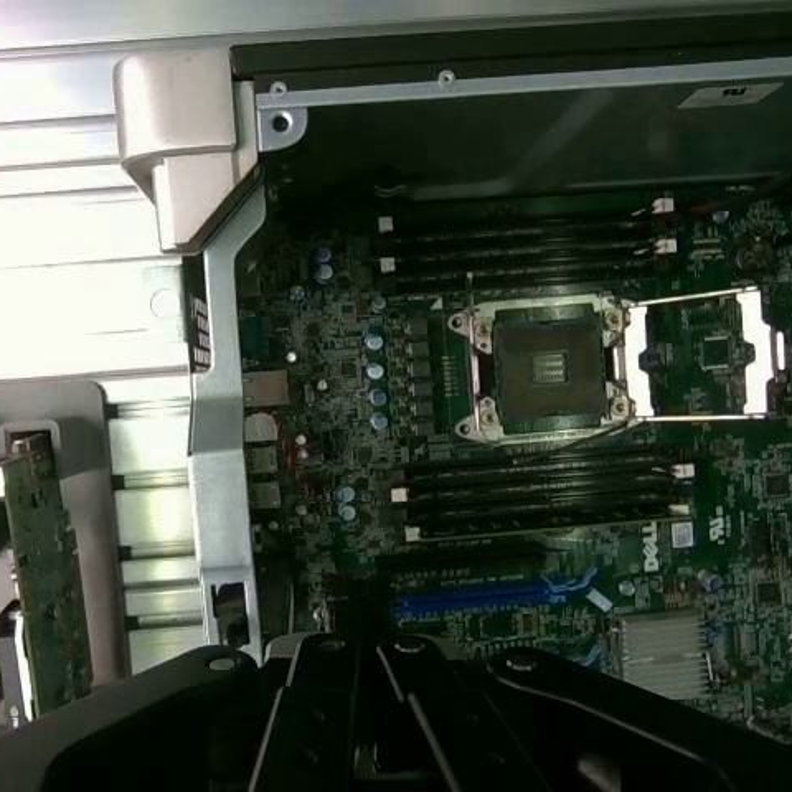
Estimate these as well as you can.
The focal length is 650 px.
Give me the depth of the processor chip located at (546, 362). 0.341 m
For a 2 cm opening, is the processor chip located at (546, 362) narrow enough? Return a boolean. False
